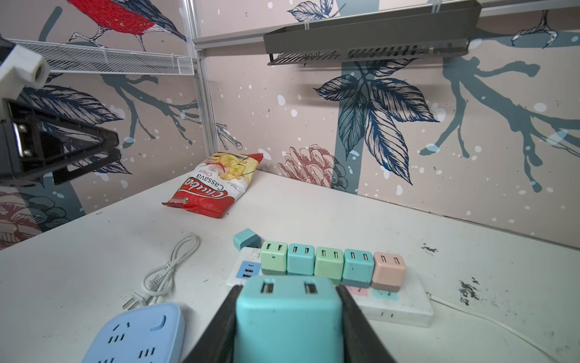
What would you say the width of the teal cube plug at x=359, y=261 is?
41 millimeters
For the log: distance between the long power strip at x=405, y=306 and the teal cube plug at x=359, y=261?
82 millimeters
